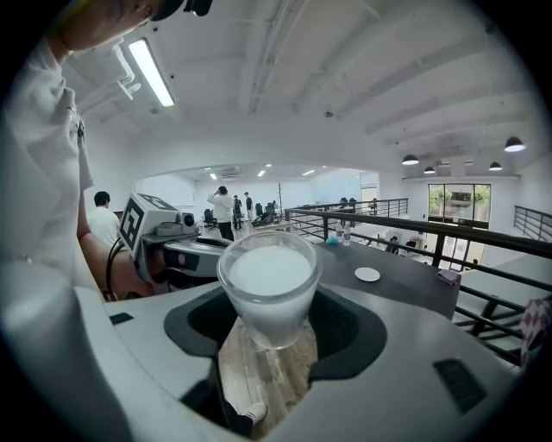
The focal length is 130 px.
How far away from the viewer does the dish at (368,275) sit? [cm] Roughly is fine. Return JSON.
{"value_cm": 66}

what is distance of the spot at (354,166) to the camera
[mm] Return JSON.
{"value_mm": 3918}

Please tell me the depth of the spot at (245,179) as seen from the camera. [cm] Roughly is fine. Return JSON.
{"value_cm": 689}

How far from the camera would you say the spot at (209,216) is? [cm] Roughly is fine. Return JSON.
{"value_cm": 662}

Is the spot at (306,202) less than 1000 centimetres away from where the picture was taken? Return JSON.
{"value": true}

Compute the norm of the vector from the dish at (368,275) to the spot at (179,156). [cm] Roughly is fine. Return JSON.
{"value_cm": 368}

